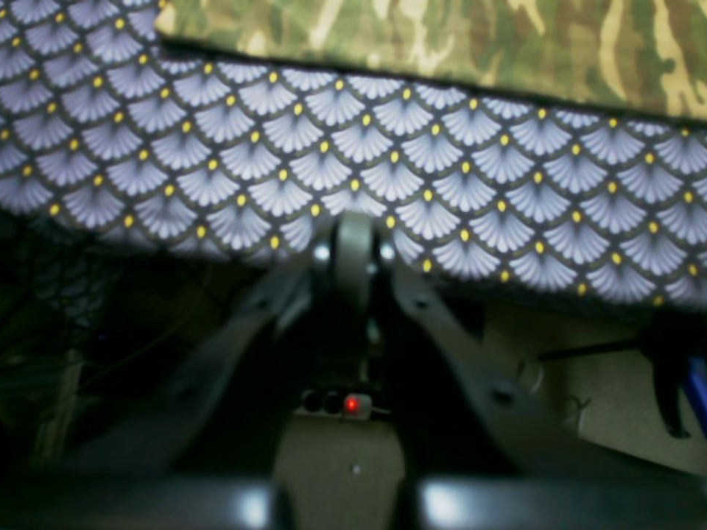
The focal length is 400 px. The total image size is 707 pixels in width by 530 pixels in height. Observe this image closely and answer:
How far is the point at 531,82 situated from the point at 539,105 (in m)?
0.01

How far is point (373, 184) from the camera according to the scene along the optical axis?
215mm

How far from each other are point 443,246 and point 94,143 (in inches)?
7.78

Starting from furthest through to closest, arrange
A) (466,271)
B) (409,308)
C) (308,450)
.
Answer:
(308,450), (466,271), (409,308)

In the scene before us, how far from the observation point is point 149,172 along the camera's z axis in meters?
0.21

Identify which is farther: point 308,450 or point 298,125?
point 308,450

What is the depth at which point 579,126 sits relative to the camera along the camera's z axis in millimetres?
227

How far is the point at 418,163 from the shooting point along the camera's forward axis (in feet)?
0.72

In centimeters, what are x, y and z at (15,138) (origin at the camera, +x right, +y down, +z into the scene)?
(-18.9, -7.1, 21.6)

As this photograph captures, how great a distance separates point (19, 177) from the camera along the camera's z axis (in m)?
0.21

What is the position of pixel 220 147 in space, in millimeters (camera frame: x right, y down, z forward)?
(-73, -65, 218)

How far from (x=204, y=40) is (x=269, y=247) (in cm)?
13.2

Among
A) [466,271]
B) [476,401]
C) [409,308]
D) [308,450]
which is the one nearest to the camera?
[476,401]

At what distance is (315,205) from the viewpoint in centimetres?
21.0

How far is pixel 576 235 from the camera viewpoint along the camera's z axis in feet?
0.69

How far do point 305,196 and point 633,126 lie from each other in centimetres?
18.8

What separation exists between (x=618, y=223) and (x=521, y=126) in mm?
73

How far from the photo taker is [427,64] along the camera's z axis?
0.23m

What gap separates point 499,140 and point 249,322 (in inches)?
7.64

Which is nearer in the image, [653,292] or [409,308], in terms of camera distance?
[409,308]

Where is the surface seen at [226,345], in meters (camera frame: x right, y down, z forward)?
(-0.024, 0.015, 0.073)

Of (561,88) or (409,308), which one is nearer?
(409,308)

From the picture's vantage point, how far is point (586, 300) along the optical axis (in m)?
0.21
